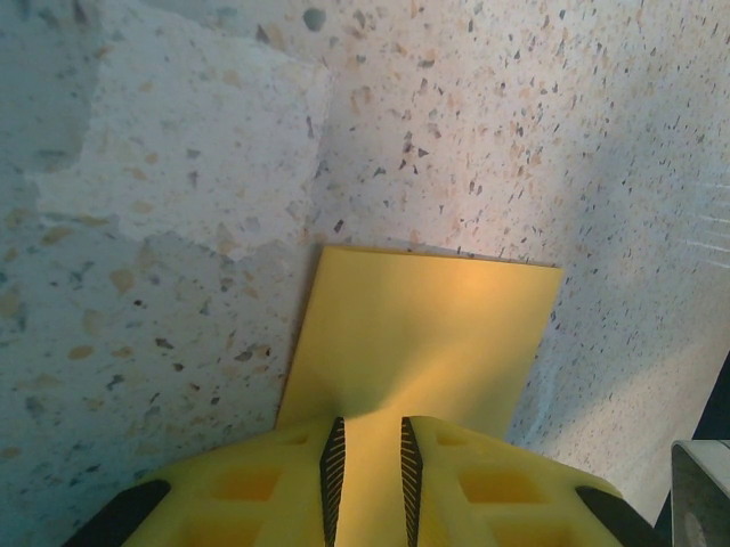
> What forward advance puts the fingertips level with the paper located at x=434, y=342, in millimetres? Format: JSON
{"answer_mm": 19}
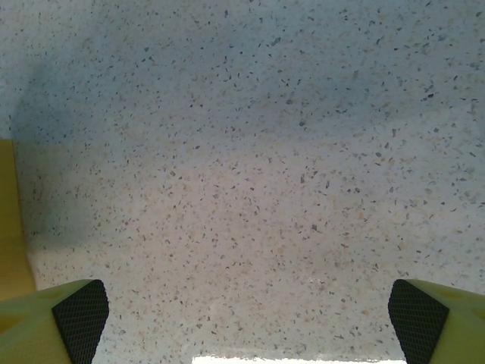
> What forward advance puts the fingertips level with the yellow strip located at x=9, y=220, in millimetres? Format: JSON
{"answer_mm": 164}
